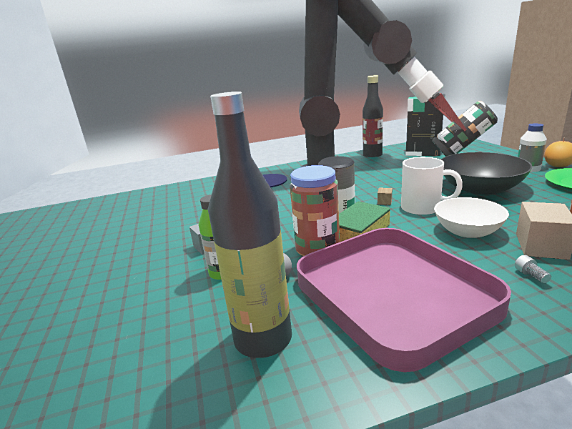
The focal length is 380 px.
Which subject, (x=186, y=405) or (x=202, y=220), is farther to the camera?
(x=202, y=220)

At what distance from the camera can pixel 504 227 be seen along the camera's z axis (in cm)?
68.4

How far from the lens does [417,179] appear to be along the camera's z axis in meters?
0.735

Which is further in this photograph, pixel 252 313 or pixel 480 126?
pixel 480 126

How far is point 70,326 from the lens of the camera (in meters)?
0.539

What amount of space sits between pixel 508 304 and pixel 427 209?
1.031 feet

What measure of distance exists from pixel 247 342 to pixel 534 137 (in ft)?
2.762

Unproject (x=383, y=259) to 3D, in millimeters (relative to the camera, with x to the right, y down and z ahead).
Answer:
(160, 75, 616)

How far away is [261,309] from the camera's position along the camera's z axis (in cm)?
42.2

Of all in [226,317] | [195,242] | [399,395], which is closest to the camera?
[399,395]

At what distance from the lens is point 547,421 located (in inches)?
48.78

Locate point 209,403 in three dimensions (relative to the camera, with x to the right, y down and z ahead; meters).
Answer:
(-0.081, 0.201, 0.400)

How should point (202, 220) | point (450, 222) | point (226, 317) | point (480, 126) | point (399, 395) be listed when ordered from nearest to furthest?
point (399, 395) < point (226, 317) < point (202, 220) < point (450, 222) < point (480, 126)

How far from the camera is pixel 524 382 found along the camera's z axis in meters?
0.404

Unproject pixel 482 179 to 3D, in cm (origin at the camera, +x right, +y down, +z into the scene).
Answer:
(40.1, -7.1, 76.3)

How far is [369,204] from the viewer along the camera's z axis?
740 millimetres

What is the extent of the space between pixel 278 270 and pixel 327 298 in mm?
110

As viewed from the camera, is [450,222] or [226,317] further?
[450,222]

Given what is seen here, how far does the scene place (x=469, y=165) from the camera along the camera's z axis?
914 millimetres

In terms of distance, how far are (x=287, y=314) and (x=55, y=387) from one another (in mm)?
284

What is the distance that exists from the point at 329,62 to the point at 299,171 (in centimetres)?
36.5

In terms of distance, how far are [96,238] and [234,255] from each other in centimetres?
53.5

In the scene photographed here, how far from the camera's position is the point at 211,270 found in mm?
610
